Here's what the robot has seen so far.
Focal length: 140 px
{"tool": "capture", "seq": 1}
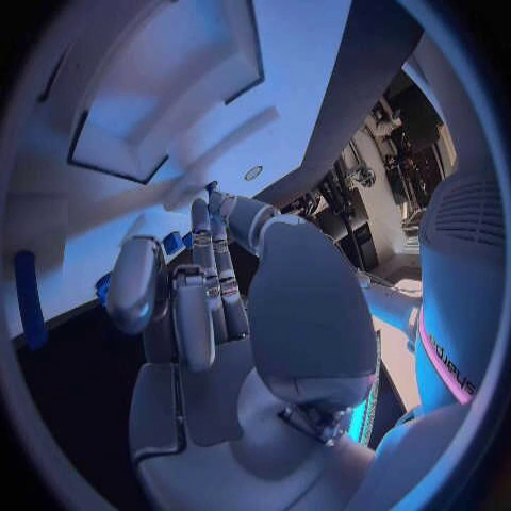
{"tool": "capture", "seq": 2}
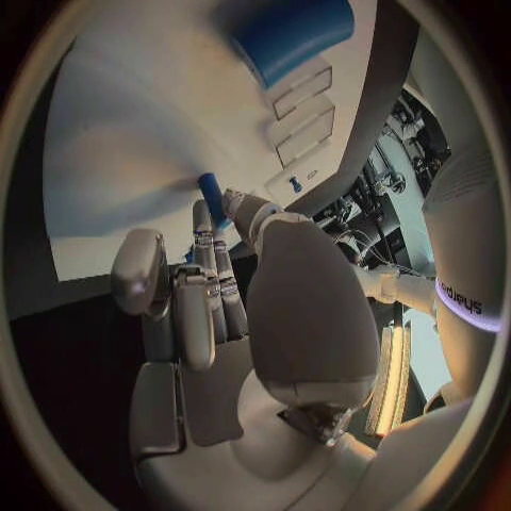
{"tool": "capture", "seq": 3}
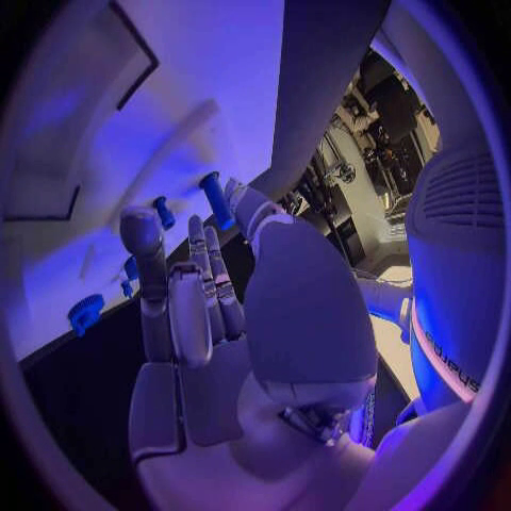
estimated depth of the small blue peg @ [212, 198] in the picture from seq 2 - 5 inches
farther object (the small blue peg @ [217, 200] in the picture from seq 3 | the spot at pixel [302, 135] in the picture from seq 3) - the spot at pixel [302, 135] in the picture from seq 3
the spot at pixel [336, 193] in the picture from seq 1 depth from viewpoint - 20 inches
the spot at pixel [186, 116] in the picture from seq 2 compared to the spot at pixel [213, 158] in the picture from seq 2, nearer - the spot at pixel [186, 116] in the picture from seq 2
